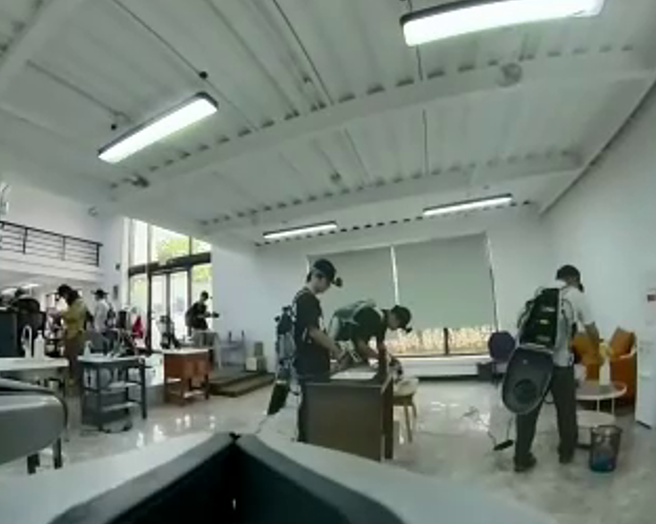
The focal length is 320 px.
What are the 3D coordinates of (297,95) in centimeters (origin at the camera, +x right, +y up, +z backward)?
(-19.3, 133.2, -242.1)

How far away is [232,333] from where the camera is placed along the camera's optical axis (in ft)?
15.964

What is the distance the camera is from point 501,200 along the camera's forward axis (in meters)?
4.068

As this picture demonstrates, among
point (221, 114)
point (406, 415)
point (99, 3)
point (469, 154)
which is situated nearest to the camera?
point (99, 3)

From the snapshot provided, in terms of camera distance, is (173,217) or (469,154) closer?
(469,154)

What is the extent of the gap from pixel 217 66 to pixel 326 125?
991mm

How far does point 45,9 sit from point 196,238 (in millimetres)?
3703

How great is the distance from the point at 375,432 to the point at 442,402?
105.84 inches

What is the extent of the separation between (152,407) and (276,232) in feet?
10.119

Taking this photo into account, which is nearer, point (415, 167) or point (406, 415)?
point (406, 415)

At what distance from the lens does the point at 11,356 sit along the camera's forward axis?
2036 mm

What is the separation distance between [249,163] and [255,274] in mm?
2099

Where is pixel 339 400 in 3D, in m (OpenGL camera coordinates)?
(0.097, -0.844, -1.885)

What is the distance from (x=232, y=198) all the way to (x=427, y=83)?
282.4cm

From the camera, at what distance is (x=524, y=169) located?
3826mm

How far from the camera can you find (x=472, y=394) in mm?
4377

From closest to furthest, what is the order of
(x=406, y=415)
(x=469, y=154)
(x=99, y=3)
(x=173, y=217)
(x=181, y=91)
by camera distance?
(x=99, y=3) → (x=181, y=91) → (x=406, y=415) → (x=469, y=154) → (x=173, y=217)

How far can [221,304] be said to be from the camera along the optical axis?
488.9cm

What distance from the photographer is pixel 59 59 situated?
1.429 metres

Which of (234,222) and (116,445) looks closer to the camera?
(116,445)

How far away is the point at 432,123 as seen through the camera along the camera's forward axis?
3.021 meters

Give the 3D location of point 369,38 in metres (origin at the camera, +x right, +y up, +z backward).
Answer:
(0.341, 1.472, -1.956)

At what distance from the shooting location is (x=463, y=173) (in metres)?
4.016
